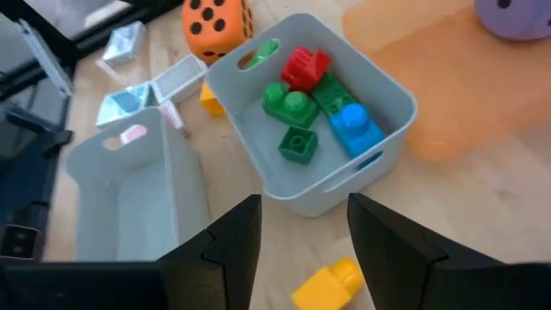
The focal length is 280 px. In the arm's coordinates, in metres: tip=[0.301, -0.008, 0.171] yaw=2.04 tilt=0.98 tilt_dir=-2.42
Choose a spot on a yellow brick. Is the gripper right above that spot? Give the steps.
Yellow brick: at (327, 284)
Where the gripper would land: (352, 271)
Gap right in the picture ≈ -0.020 m
Gap up in the picture ≈ -0.009 m
Picture right, in the arm's axes = (cos(yaw), sin(yaw)) = (cos(2.04), sin(2.04)) = (-0.452, 0.892)
Picture up, in the arm's axes = (-sin(yaw), cos(yaw)) = (-0.892, -0.452)
Move = gap right × picture right + gap up × picture up = -0.020 × (-0.452, 0.892) + (-0.009) × (-0.892, -0.452) = (0.017, -0.014) m
Target = tip + move = (0.301, -0.008) + (0.017, -0.014) = (0.318, -0.022) m
Distance to move = √(0.017² + (-0.014)²) = 0.022 m
Lined up (within 0.02 m)? 0.022 ≥ 0.02, so no
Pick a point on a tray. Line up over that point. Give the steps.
Tray: at (384, 95)
Where the gripper would land: (352, 271)
Gap right in the picture ≈ 0.053 m
Gap up in the picture ≈ 0.137 m
Picture right, in the arm's axes = (cos(yaw), sin(yaw)) = (cos(2.04), sin(2.04)) = (-0.452, 0.892)
Picture up, in the arm's axes = (-sin(yaw), cos(yaw)) = (-0.892, -0.452)
Move = gap right × picture right + gap up × picture up = 0.053 × (-0.452, 0.892) + 0.137 × (-0.892, -0.452) = (-0.146, -0.015) m
Target = tip + move = (0.301, -0.008) + (-0.146, -0.015) = (0.155, -0.023) m
Distance to move = √((-0.146)² + (-0.015)²) = 0.147 m
Lined up before the move (within 0.02 m)? 0.147 ≥ 0.02, so no
